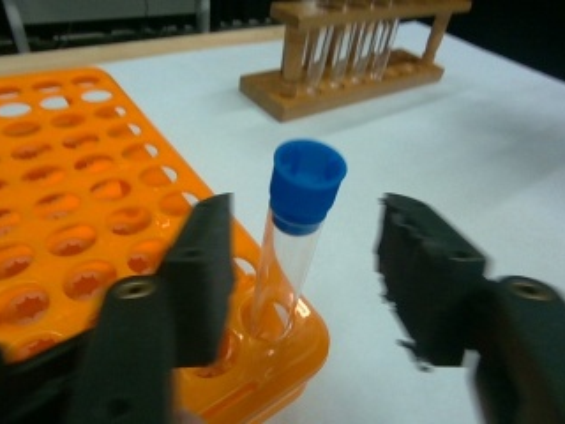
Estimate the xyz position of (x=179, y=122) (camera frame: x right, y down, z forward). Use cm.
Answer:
(-8.4, -7.2, 30.9)

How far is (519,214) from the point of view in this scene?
280mm

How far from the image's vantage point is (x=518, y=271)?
23.7cm

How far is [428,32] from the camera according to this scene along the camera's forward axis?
23.49 inches

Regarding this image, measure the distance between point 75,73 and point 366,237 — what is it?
0.216 m

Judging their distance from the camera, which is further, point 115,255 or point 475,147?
point 475,147

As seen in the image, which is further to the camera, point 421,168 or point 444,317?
point 421,168

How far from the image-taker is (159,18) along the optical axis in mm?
2028

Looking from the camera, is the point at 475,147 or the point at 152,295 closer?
the point at 152,295

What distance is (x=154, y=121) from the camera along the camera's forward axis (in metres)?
0.306

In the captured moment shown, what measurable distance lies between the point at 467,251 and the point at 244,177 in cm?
20.5

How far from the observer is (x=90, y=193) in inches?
6.49

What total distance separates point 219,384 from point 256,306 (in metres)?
0.025

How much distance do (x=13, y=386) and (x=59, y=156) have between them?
0.151 meters

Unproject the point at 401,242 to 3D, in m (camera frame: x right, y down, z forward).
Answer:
(0.027, 0.007, 0.089)

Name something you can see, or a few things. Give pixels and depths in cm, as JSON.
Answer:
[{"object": "blue-capped tube", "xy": [295, 242], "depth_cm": 9.5}]

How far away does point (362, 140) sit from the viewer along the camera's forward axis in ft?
1.079

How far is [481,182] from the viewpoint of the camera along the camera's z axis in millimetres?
305
